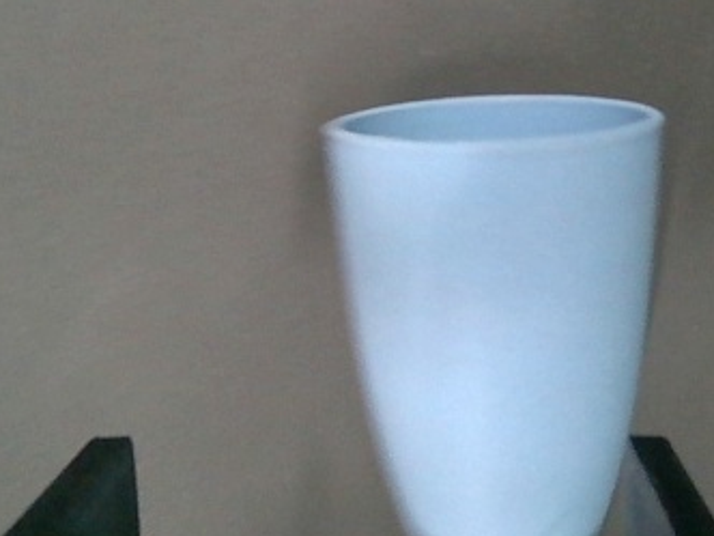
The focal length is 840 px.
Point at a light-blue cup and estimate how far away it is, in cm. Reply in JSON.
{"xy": [495, 214], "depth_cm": 21.2}
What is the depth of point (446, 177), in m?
0.21
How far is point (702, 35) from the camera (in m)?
0.24
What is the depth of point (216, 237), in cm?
23.5
